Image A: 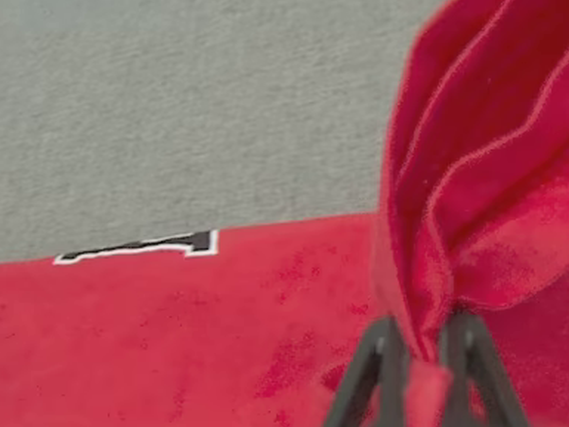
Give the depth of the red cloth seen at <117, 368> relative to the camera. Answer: approximately 0.236 m
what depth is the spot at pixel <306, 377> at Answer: approximately 0.207 m
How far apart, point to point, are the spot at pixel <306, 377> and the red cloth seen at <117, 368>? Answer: approximately 0.065 m
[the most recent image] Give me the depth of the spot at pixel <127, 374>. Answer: approximately 0.233 m
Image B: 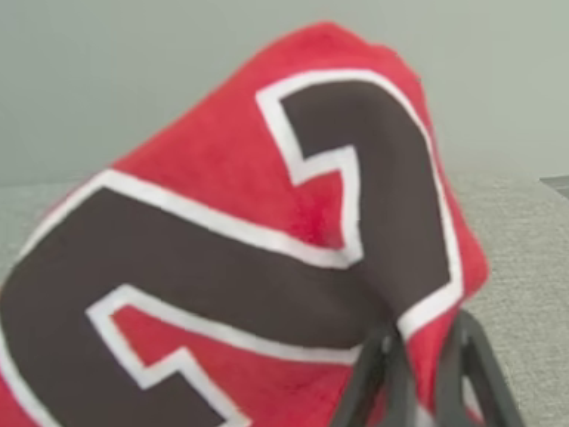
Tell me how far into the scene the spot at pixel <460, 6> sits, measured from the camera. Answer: approximately 0.645 m
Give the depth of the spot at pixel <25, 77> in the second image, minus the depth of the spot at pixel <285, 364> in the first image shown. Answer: 0.395 m
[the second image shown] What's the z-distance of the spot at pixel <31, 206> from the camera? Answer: approximately 0.327 m
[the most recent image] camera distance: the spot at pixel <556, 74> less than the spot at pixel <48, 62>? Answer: no
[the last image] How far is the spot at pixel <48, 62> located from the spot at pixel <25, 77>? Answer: approximately 0.022 m
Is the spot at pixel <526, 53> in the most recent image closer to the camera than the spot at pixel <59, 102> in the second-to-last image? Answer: no
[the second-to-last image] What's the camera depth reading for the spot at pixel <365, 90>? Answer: approximately 0.264 m
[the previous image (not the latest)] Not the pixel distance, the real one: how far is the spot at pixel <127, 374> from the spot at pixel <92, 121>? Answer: approximately 0.133 m
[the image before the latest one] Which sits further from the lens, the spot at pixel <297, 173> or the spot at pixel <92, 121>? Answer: the spot at pixel <92, 121>
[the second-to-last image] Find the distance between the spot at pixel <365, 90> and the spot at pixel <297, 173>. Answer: approximately 0.039 m
